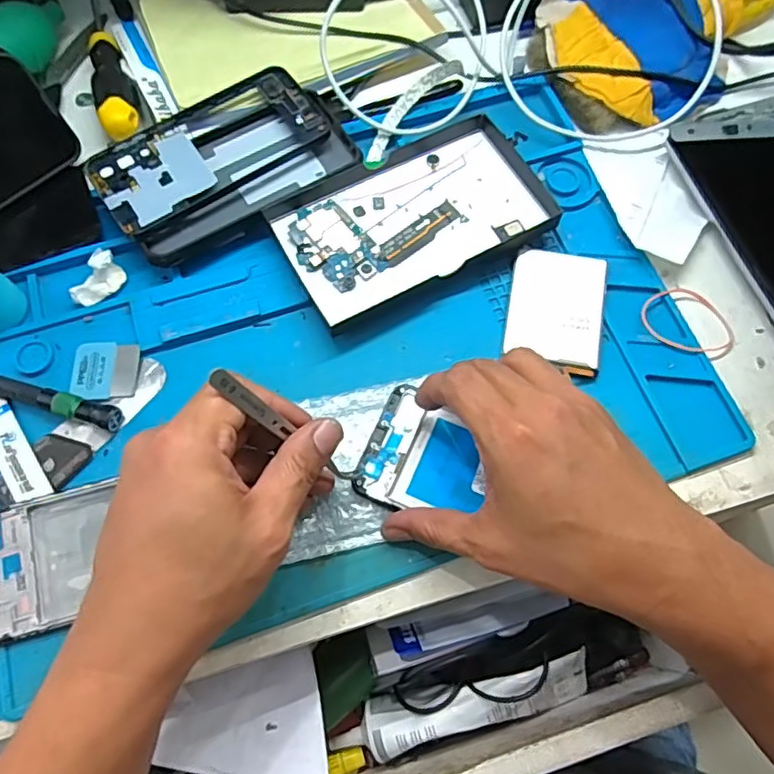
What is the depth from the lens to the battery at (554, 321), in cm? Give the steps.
Opposite edges: (584, 256), (567, 372)
Actual span parallel to the image plane ≈ 7.7 cm
Apparent span = √((584 - 567)² + (372 - 256)²) = 117 px
Focal length ≈ 600 px
Distance from the camera = focal length × actual span / apparent span = 600 × 7.7 / 117 = 39.5 cm
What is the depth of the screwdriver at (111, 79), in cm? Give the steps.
Opposite edges: (98, 29), (126, 139)
Actual span parallel to the image plane ≈ 8.6 cm
Apparent span = √((126 - 98)² + (139 - 29)²) = 114 px
Distance from the camera = focal length × actual span / apparent span = 600 × 8.6 / 114 = 45.3 cm
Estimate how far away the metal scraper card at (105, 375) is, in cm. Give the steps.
Opposite edges: (71, 371), (139, 371)
Actual span parallel to the image plane ≈ 4.3 cm
Apparent span = 139 - 71 = 68 px
Distance from the camera = focal length × actual span / apparent span = 600 × 4.3 / 68 = 37.9 cm
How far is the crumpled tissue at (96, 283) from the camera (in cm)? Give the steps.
Opposite edges: (72, 300), (121, 267)
Actual span parallel to the image plane ≈ 3.9 cm
Apparent span = √((121 - 72)² + (300 - 267)²) = 59 px
Distance from the camera = focal length × actual span / apparent span = 600 × 3.9 / 59 = 39.7 cm
